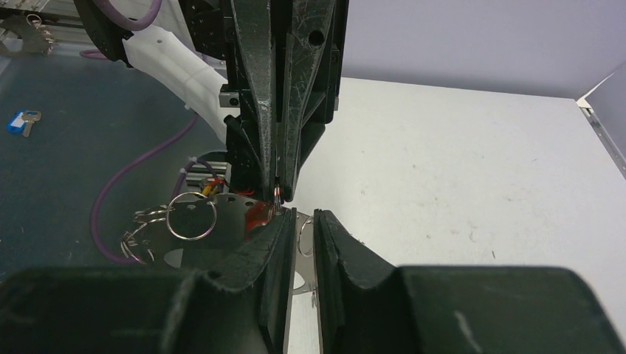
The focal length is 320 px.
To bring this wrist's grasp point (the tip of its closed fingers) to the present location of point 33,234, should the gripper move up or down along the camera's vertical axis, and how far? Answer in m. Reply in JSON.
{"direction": "down", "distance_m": 0.061}

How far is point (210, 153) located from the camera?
1.771 feet

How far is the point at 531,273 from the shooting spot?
0.034 metres

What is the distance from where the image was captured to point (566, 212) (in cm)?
58.3

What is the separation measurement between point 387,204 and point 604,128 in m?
0.617

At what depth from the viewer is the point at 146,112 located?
57.0 centimetres

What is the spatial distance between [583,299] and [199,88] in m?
0.436

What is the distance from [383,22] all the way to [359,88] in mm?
135

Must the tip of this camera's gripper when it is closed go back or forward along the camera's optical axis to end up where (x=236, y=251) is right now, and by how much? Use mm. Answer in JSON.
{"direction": "back", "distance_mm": 56}

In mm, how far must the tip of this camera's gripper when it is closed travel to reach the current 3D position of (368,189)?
412

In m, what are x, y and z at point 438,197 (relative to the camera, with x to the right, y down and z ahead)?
(0.223, 0.036, 0.560)

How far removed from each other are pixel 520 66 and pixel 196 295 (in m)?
0.868

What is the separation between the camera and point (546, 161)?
644 millimetres

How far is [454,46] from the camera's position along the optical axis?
661 mm

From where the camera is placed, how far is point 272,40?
0.160 metres

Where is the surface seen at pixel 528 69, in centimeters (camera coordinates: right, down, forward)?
(49.5, -24.3, 71.9)

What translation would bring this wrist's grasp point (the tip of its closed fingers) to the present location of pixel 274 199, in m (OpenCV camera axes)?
(-0.014, -0.007, 0.008)

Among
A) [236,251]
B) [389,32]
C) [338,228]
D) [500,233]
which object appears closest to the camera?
[236,251]

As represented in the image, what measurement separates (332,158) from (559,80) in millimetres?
605

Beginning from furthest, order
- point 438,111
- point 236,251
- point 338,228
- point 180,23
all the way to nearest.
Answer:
point 438,111, point 180,23, point 338,228, point 236,251

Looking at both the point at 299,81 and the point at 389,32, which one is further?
the point at 389,32

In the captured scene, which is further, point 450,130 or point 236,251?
point 450,130

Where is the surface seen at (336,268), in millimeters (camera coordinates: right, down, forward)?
(7, 24, 82)

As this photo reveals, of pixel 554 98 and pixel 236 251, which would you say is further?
pixel 554 98

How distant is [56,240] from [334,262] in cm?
50.1

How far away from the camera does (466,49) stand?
0.668m

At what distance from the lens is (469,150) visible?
24.83 inches
